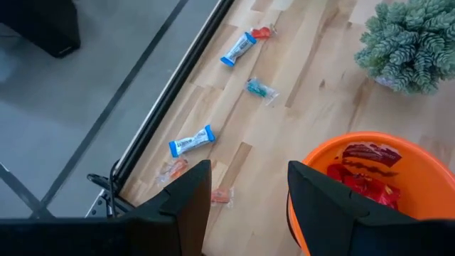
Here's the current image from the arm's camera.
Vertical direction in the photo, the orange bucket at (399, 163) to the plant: up.
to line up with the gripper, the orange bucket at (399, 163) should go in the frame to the left.
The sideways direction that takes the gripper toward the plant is right.
